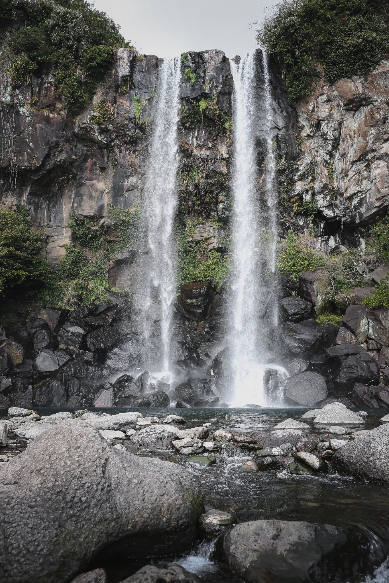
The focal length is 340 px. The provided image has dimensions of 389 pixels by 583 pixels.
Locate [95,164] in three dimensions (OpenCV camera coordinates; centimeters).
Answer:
(-693, -897, 2388)

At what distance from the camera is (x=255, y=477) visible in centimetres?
510

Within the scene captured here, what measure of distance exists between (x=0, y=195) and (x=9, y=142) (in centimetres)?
332

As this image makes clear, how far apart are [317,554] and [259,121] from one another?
24.7m

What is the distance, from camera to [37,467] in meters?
3.16

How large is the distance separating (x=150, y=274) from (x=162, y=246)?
7.33 ft

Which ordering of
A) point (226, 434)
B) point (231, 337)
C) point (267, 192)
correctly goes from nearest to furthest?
point (226, 434), point (231, 337), point (267, 192)

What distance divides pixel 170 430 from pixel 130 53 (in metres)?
25.5

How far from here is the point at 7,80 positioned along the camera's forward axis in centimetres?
2158

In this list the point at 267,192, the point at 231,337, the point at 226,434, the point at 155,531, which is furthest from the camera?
the point at 267,192

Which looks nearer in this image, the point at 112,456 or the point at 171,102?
the point at 112,456

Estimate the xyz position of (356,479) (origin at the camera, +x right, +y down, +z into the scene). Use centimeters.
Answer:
(233, 271, 489)

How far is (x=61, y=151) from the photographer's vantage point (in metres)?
22.5

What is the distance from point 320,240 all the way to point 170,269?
34.3ft

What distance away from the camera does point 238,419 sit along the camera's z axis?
10.2 metres

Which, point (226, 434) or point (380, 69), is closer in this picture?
point (226, 434)

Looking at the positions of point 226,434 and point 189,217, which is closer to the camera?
point 226,434

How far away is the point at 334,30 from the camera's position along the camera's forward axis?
850 inches

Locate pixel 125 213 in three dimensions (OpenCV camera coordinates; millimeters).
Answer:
(-4869, -5500, 23875)

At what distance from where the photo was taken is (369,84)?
66.9 ft

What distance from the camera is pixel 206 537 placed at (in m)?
3.40

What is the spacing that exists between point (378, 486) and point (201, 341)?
15074mm

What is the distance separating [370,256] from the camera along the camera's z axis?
1923 centimetres
